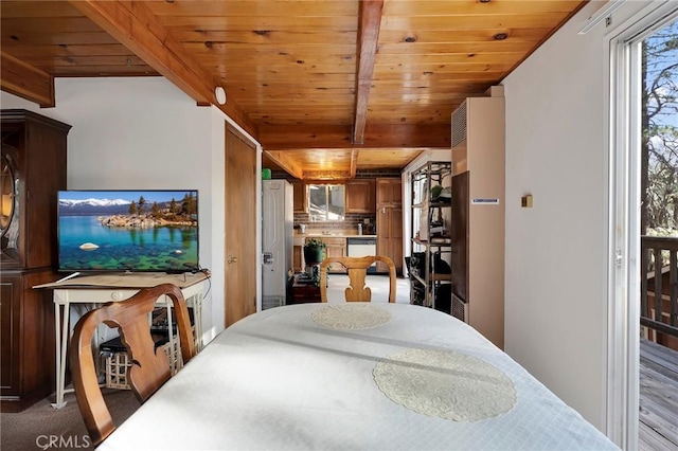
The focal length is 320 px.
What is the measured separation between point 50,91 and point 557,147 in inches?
138

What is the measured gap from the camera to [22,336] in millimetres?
2084

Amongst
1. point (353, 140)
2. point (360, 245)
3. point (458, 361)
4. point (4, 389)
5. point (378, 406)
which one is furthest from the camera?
point (360, 245)

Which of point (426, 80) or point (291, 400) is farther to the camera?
point (426, 80)

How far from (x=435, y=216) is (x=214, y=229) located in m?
2.63

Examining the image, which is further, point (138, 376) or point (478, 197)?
point (478, 197)

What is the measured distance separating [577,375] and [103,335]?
3159 millimetres

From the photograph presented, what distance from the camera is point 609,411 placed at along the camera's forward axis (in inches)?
57.7

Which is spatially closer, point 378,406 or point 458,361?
point 378,406

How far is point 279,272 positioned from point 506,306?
9.40 feet

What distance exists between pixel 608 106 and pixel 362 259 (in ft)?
4.54

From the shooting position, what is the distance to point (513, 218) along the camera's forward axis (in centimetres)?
227

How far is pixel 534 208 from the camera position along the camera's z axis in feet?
6.62

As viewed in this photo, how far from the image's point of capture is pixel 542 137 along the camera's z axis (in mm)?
1925

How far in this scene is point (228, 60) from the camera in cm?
213

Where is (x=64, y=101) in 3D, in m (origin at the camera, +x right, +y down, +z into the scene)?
(-2.09, -0.95, 2.45)

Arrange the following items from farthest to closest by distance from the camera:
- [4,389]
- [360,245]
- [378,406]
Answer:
1. [360,245]
2. [4,389]
3. [378,406]

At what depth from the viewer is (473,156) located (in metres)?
2.40

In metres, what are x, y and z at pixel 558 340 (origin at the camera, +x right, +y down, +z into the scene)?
(1.23, 0.64, 1.79)

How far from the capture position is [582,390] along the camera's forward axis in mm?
1618

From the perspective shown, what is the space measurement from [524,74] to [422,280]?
6.48ft

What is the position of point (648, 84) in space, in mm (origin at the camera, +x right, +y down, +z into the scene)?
(1460, -666, 1514)

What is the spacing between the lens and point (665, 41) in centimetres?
144
